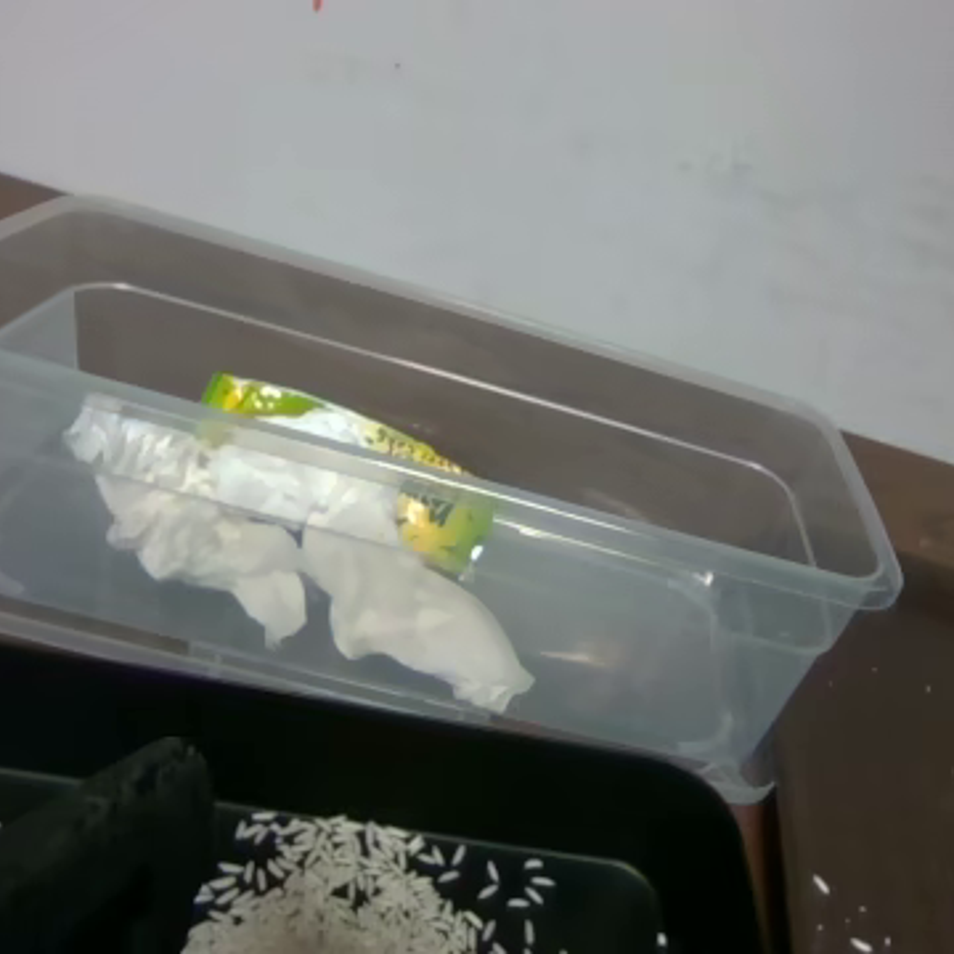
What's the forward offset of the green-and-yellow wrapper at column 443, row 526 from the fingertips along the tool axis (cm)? 15.8 cm
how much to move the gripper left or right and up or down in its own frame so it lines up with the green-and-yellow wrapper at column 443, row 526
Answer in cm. left 4.3 cm, down 5.6 cm
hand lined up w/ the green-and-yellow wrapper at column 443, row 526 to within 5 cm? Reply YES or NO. NO
